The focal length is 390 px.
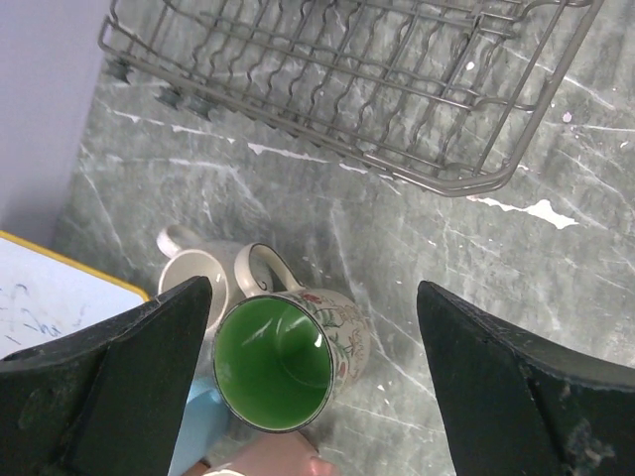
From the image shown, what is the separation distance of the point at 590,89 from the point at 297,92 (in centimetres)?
26.9

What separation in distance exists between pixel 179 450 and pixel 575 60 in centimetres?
47.2

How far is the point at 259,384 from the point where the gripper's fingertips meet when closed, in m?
0.219

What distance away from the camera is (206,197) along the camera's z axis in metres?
0.453

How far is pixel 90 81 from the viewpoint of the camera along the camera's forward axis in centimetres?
52.7

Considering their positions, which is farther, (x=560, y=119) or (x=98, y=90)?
(x=98, y=90)

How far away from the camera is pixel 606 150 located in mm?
310

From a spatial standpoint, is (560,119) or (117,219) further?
(117,219)

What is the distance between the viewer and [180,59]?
48.0 centimetres

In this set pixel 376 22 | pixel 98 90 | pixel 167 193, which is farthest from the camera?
pixel 98 90

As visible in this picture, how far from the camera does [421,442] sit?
347 mm

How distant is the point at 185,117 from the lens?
473 millimetres

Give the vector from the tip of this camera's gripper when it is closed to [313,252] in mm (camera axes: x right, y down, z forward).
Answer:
(-5, -7, 249)

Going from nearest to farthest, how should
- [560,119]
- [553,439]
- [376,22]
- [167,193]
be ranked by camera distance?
[553,439] → [560,119] → [376,22] → [167,193]

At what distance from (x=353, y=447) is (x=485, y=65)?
1.218 ft

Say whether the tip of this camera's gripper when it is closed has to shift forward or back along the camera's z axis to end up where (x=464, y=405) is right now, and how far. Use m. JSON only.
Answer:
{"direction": "back", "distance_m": 0.042}

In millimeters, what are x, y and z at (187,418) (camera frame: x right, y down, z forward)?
(-117, 161, 348)

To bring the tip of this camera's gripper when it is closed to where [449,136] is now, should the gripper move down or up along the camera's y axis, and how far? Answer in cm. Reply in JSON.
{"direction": "up", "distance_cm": 11.1}

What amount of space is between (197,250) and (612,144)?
35.6 centimetres

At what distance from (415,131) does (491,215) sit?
10.1 cm

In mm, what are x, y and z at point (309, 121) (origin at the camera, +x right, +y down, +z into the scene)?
(-8, -126, 411)

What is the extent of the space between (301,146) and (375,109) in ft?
0.280

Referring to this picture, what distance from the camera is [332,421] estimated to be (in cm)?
37.9

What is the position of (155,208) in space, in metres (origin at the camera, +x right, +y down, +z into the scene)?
(-0.200, -0.040, 0.480)

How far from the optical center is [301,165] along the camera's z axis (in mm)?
410

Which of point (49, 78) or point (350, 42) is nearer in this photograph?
point (350, 42)

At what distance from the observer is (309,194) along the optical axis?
404 mm
